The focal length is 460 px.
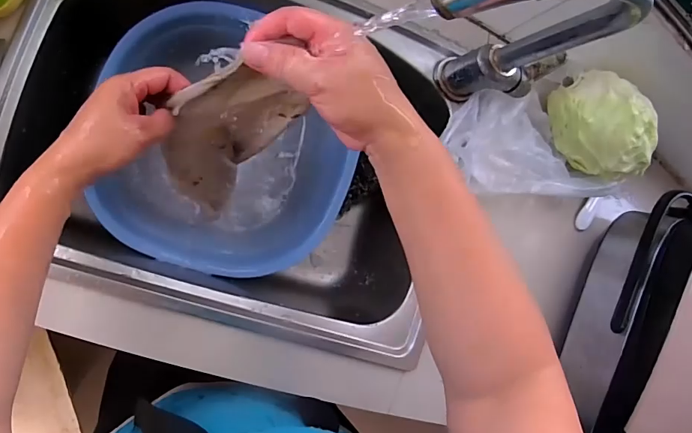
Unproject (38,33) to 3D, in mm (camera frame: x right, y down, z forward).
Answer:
(-304, -211, 379)

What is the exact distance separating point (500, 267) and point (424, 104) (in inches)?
12.45

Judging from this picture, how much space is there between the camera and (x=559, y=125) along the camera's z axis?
0.521 metres

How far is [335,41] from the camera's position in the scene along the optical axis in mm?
278

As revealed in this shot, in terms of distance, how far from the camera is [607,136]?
0.480 metres

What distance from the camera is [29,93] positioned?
390 mm

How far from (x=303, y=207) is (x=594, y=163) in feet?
1.230

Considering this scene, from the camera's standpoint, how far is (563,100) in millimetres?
511

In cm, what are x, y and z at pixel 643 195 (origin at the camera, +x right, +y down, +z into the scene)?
(48.9, -5.7, 64.0)

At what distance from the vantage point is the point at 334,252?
2.200 ft

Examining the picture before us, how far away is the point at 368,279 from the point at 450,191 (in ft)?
1.090

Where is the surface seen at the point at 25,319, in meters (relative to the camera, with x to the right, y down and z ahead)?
(-0.229, 0.067, 0.268)

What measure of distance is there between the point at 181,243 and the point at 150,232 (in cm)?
4.1

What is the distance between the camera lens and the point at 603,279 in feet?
1.614

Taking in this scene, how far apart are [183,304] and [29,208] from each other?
0.634 ft

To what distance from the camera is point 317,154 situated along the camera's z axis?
2.024 feet

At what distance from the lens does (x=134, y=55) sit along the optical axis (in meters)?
0.480

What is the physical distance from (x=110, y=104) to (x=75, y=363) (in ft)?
2.949
